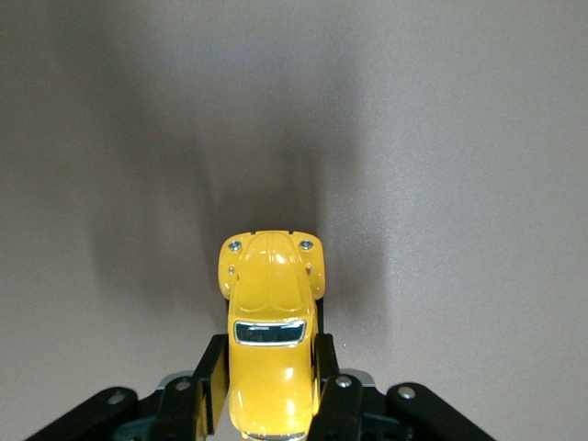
> what is distance of the yellow beetle car at pixel (271,332) to the camera
Tell me briefly.
Its depth is about 13.3 cm.
> How far away does the spot at (369,96) sit from the point where this was shot? Tell me briefly.
Estimated at 15.6 cm.
> Give me the range from the camera to the spot at (144,27). Tell me briefly.
The depth is 15.3 cm.
> How far away does the spot at (430,277) sit from the point where this was shot? Tell me briefly.
Somewhere near 16.7 cm.
